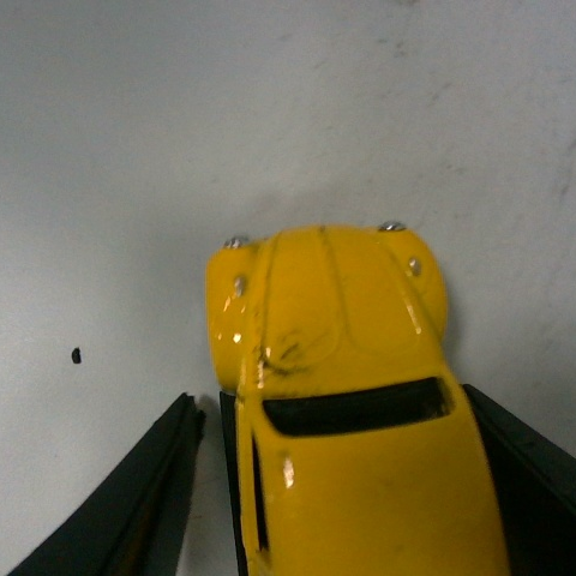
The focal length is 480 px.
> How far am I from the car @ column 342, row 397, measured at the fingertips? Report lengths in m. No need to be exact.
Approx. 0.02 metres
